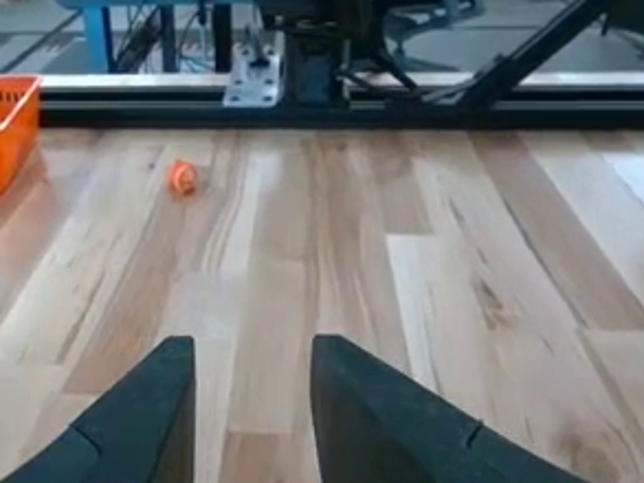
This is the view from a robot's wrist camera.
Hey, which is nearer the camera, the surface at (284,253) or the surface at (500,453)? Use a full sentence. -> For the surface at (284,253) versus the surface at (500,453), closer to the camera is the surface at (500,453).
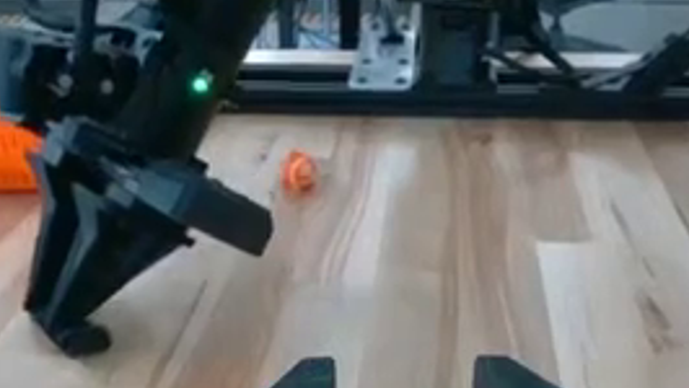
Hey, which is nearer the camera, the surface at (617,102) or the surface at (293,257)? Use a full sentence. -> For the surface at (617,102) versus the surface at (293,257), closer to the camera is the surface at (293,257).
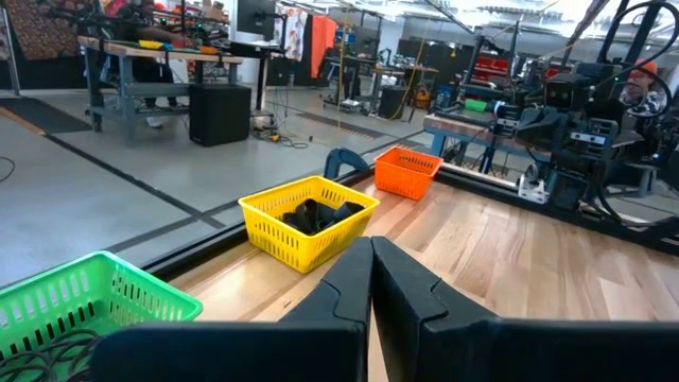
Hey, which is nearer the camera, the surface at (342,58) or the surface at (118,96)? Use a full sentence. -> For the surface at (342,58) versus the surface at (118,96), closer to the camera is the surface at (118,96).
